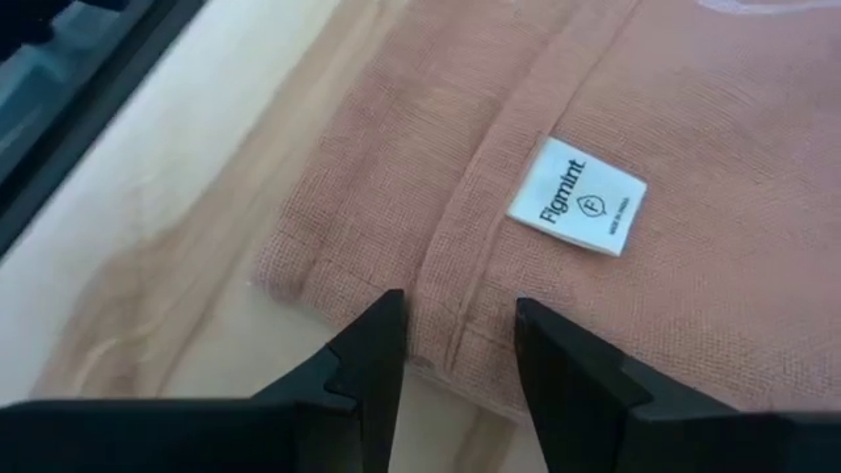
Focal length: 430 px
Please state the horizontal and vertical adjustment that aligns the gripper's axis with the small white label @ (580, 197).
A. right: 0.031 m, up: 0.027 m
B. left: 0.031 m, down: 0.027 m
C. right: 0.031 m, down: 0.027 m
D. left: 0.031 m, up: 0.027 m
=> A
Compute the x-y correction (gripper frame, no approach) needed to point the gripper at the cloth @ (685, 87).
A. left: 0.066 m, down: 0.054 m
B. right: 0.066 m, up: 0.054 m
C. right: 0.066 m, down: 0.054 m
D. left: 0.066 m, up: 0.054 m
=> B
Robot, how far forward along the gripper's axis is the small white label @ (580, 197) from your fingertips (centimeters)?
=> 1.3 cm
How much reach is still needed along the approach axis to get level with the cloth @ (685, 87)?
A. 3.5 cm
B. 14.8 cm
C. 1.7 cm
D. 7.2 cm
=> A
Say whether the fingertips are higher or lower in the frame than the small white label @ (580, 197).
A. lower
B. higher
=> A
